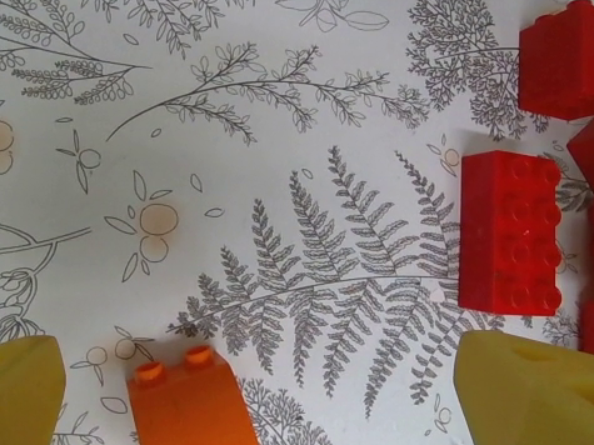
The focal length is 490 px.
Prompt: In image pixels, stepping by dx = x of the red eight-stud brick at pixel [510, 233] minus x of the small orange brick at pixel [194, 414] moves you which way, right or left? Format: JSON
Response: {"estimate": "right"}

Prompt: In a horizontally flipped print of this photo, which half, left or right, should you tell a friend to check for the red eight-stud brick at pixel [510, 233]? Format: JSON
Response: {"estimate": "left"}

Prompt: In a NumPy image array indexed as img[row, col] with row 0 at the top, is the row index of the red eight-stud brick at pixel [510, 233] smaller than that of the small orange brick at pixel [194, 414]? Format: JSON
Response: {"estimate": "yes"}

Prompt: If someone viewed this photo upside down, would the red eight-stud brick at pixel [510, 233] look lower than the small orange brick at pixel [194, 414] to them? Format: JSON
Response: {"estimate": "yes"}

